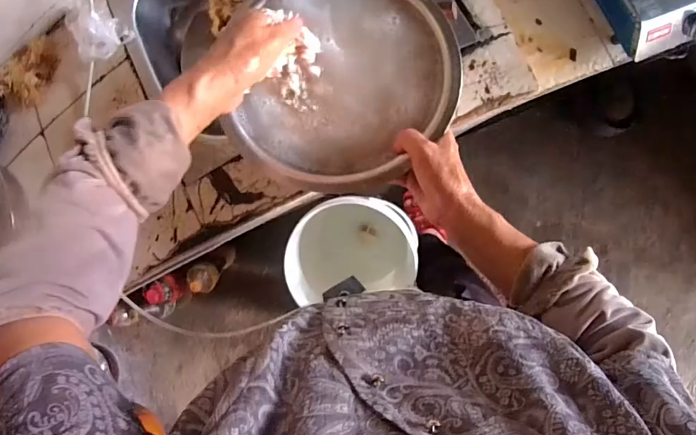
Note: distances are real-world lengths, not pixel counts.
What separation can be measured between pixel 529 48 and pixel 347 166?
1.242 ft

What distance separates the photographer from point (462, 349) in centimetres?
27.5

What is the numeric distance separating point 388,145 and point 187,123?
0.22 metres

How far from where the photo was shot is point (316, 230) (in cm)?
148.9

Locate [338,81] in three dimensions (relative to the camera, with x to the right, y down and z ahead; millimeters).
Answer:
(-9, -147, 454)

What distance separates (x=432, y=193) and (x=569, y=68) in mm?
386

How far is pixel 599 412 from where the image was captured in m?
0.20

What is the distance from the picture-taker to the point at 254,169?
536 mm

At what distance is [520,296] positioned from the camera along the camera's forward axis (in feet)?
1.22

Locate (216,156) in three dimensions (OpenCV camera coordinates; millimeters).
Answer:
(-168, -82, 544)

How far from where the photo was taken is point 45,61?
21.24 inches

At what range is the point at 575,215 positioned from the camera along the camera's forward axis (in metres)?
1.25

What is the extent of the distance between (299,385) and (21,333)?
0.18m

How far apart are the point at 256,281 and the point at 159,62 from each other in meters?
0.90

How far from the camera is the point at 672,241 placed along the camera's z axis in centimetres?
119.9

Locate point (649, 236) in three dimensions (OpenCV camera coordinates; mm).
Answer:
(1031, 20, 1224)

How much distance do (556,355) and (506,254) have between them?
0.465 feet

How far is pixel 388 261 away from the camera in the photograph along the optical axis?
123.0 cm
